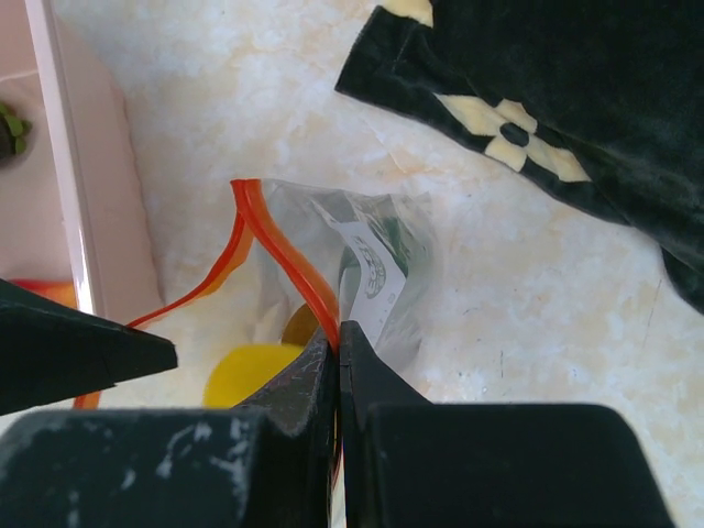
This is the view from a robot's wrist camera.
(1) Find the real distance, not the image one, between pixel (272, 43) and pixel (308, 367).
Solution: 41.6 centimetres
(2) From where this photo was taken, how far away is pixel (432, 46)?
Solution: 40.3 centimetres
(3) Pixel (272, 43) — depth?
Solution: 42.7 centimetres
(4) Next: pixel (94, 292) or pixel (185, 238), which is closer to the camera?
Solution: pixel (94, 292)
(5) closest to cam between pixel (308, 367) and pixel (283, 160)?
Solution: pixel (308, 367)
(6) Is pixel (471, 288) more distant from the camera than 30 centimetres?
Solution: yes
